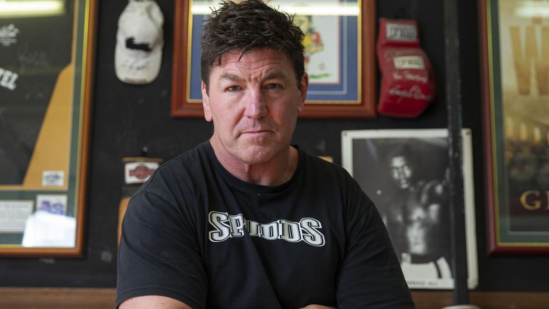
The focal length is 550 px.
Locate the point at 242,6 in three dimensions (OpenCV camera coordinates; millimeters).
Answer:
(-97, -447, 1664)

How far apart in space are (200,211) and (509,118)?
6.41 feet

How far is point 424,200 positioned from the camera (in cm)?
286

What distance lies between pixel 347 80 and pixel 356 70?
0.07 meters

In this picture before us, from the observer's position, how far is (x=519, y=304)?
2775 mm

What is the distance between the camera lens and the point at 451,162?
276cm

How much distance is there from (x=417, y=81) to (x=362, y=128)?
1.21 ft

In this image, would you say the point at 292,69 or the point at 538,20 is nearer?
the point at 292,69

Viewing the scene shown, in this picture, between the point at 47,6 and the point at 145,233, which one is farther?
the point at 47,6

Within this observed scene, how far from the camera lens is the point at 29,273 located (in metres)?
2.85

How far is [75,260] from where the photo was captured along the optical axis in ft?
9.35

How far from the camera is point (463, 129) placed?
9.57 feet

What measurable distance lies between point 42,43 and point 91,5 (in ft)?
1.10

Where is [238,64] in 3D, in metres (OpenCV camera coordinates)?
(-0.11, -0.27, 1.63)

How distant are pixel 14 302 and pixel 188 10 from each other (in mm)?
1758

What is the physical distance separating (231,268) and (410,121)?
5.50 feet

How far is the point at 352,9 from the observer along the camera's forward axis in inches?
118

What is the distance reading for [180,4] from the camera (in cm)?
299

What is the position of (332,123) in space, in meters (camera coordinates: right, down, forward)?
(0.31, -0.17, 2.93)

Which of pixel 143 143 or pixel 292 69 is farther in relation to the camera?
pixel 143 143

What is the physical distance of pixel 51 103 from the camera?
293cm
